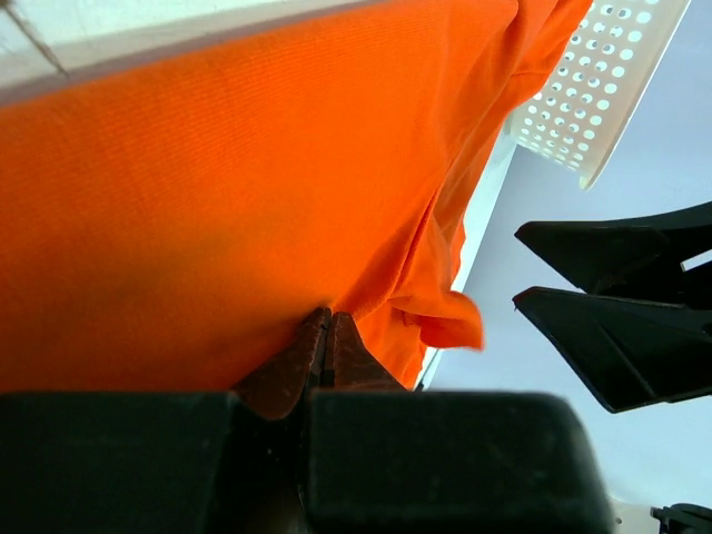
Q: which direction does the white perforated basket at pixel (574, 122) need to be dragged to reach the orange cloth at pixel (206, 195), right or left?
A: left
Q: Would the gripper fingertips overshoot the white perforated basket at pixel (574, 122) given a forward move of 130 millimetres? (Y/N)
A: N
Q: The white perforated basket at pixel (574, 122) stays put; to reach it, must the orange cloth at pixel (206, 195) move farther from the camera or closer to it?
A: farther
